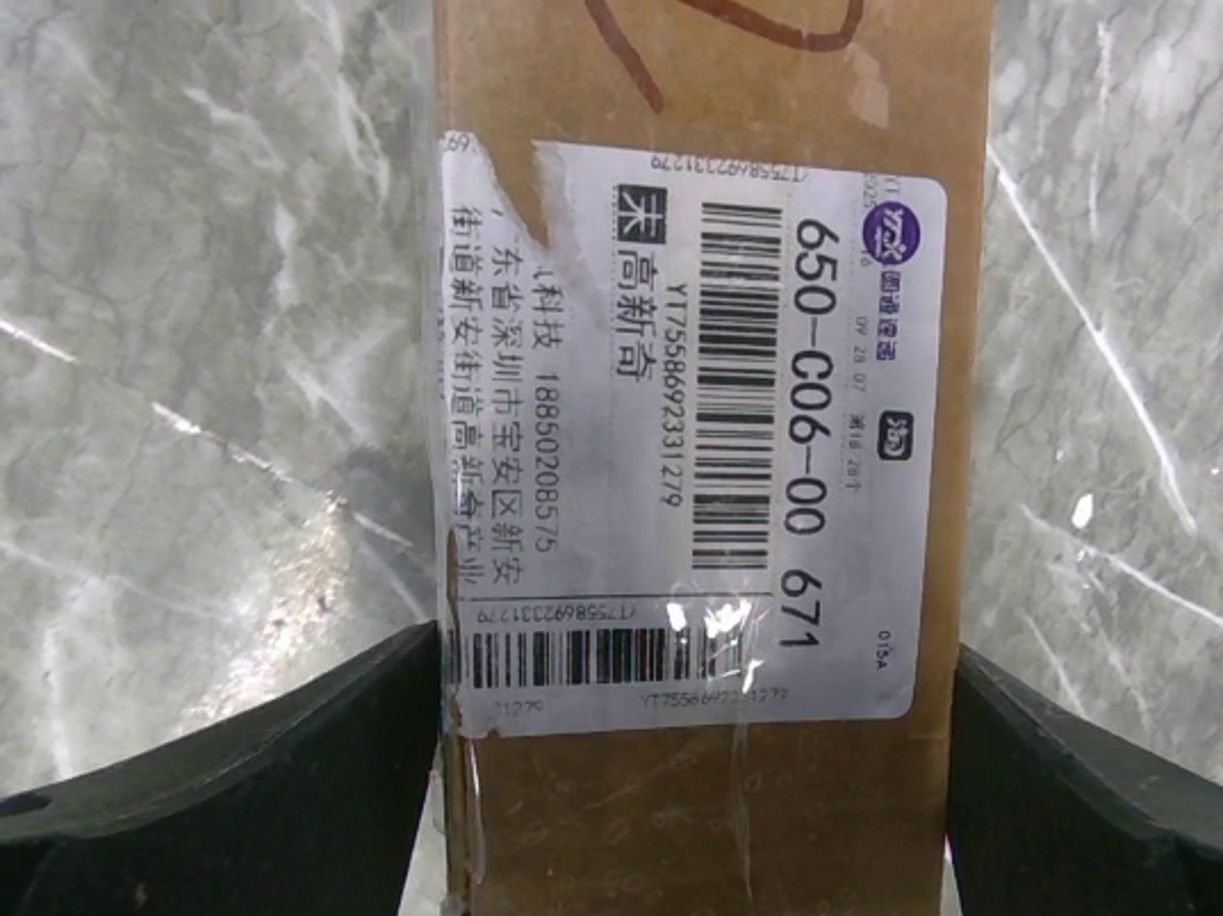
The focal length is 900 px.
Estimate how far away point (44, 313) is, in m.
0.16
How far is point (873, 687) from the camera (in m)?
0.13
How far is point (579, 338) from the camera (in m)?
0.11
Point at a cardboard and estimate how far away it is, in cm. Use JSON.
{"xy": [695, 908], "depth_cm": 12.3}
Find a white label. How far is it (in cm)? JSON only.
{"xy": [691, 383], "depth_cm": 11.4}
